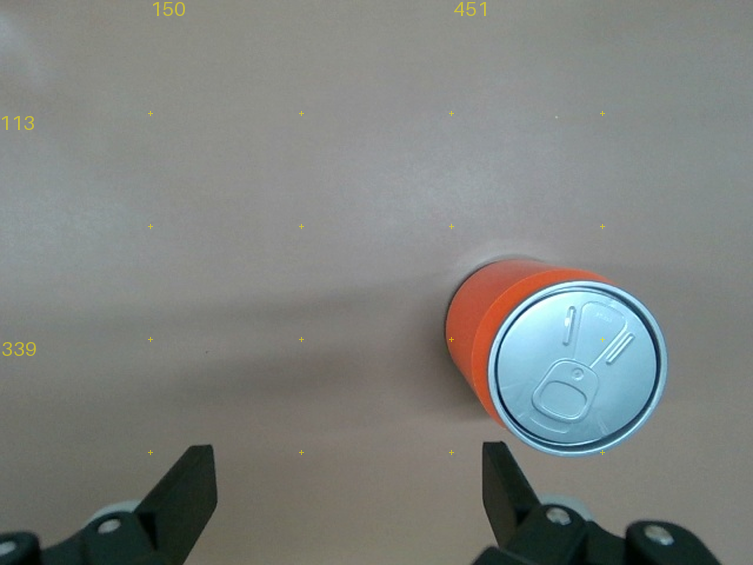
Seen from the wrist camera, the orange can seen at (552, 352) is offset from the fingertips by 171 millimetres to the right.
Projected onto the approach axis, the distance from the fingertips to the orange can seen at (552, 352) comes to 246 millimetres.
